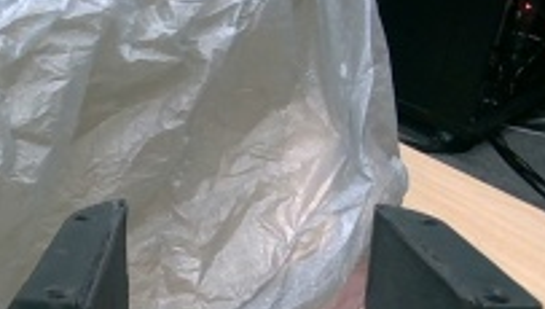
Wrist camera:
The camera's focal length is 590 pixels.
**How far would I have to move to get from point (433, 79) to point (285, 9) in a straight line in millimetres? No need to be exact. Return JSON.**
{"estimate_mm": 1829}

**Work out how far point (181, 111) is from the camera's viewpoint. I need it in millimetres. No need to be exact. Return JSON.**
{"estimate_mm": 154}

**What depth does the camera see point (285, 9) at in millimetres? No need to be exact. Return JSON.**
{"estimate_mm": 175}

**Kindly provide the distance between point (511, 4) and point (116, 111). I need it in millimetres. No need to be exact. Return JSON.**
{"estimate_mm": 2004}

**depth from camera for point (433, 79)
I need it in millimetres. No need to be exact. Return JSON.**
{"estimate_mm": 1928}

